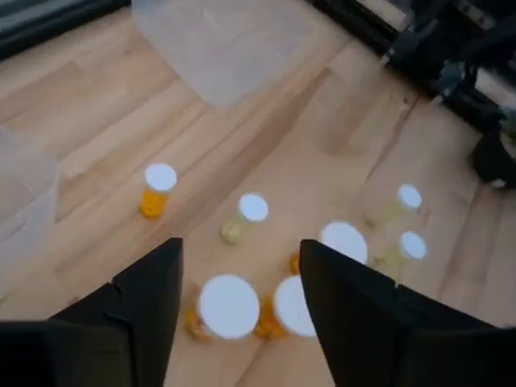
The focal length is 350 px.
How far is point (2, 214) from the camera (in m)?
0.295
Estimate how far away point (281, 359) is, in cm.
31.0
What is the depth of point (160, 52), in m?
0.433
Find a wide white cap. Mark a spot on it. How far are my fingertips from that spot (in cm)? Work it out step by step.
Where the fingertips would meet: pixel (246, 257), depth ≈ 11.0 cm
Wide white cap: pixel (342, 238), depth ≈ 30.4 cm
Forward = object depth − fingertip depth = 30.4 − 11.0 = 19.4 cm
Right of the fingertips ≈ 10.2 cm
Down from the fingertips ≈ 1.7 cm
Distance = √(forward² + right² + down²) = √(19.4² + 10.2² + 1.7²) = 22.0 cm
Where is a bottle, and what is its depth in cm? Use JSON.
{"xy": [253, 208], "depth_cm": 29.7}
